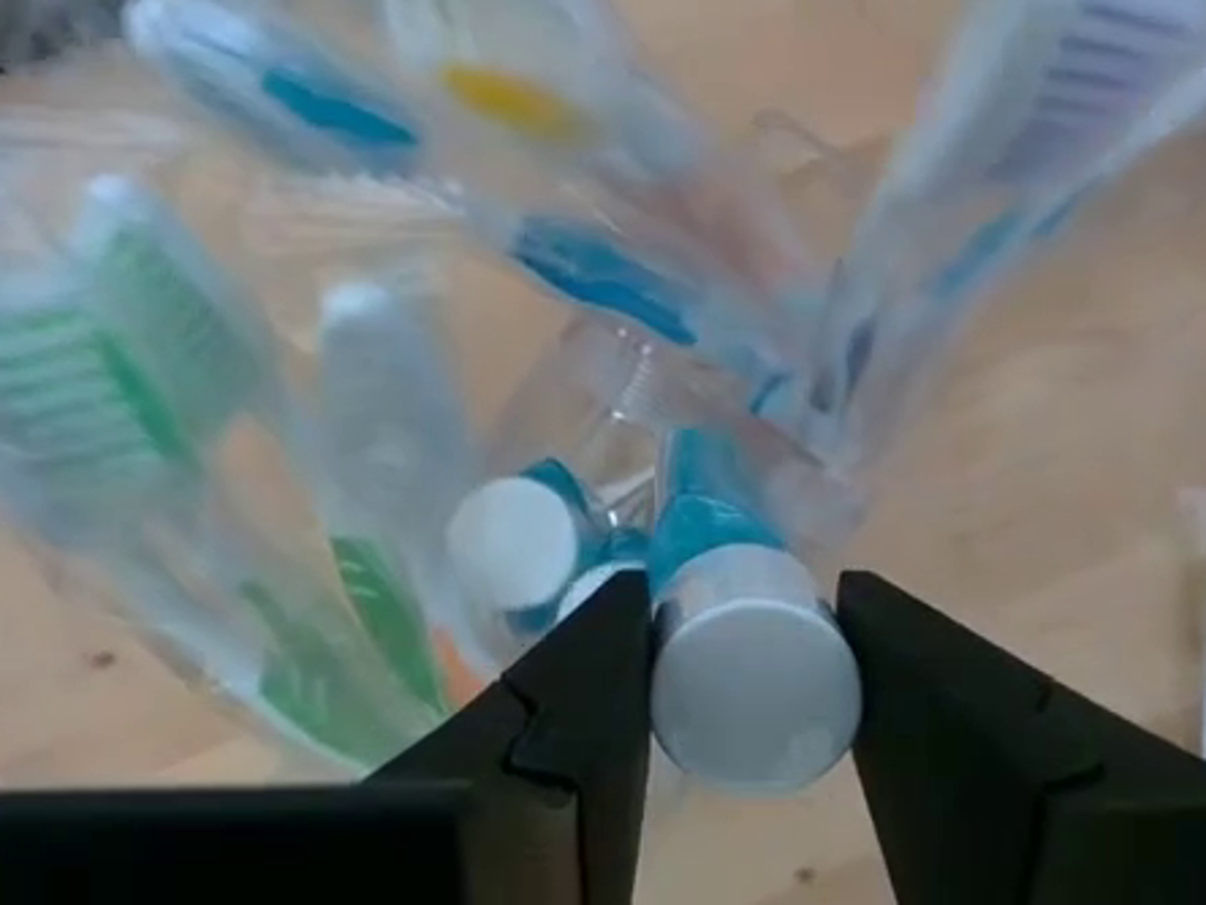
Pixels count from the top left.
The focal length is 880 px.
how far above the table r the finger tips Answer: 0.135m
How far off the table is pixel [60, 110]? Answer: 0.000m
